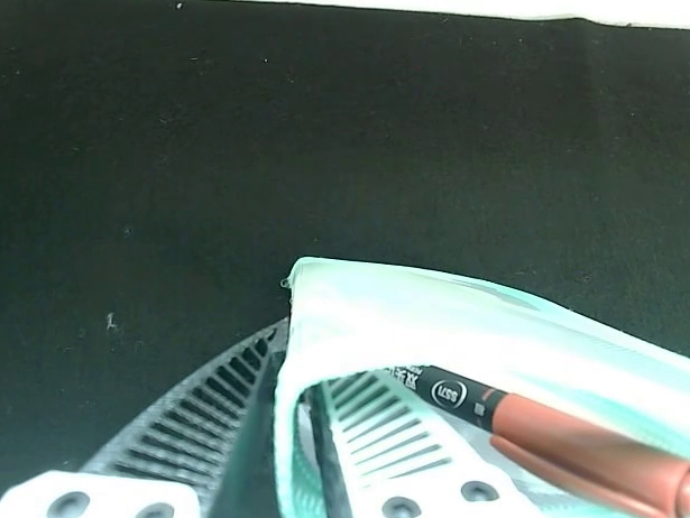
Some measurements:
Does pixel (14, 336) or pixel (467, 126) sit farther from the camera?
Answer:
Pixel (467, 126)
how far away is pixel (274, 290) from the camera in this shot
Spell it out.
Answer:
Twenty-six centimetres
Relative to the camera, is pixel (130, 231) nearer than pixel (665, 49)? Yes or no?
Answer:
Yes
